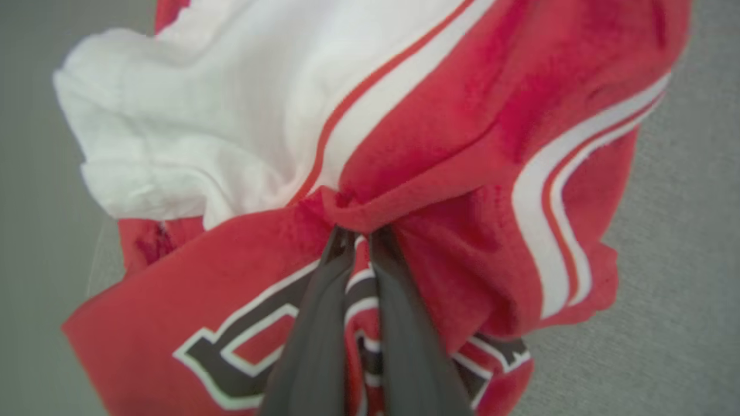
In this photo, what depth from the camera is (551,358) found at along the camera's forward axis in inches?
5.36

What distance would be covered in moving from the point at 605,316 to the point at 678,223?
0.055 m

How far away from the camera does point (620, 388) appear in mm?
131

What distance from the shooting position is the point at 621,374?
13.1cm

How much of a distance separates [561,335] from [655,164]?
0.093 meters

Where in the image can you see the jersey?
(465, 144)

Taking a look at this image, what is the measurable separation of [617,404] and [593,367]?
0.071 ft

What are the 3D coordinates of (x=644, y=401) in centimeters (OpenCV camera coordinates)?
(13.0, 9.2, 12.9)

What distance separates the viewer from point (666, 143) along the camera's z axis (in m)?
0.130

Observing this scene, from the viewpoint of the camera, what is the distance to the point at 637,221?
131 mm

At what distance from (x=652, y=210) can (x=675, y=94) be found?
0.059 metres

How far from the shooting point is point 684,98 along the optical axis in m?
0.130

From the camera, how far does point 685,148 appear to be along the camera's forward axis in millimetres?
128

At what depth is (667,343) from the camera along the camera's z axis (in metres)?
0.128

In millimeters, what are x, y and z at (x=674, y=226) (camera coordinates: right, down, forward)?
(143, 9, 128)
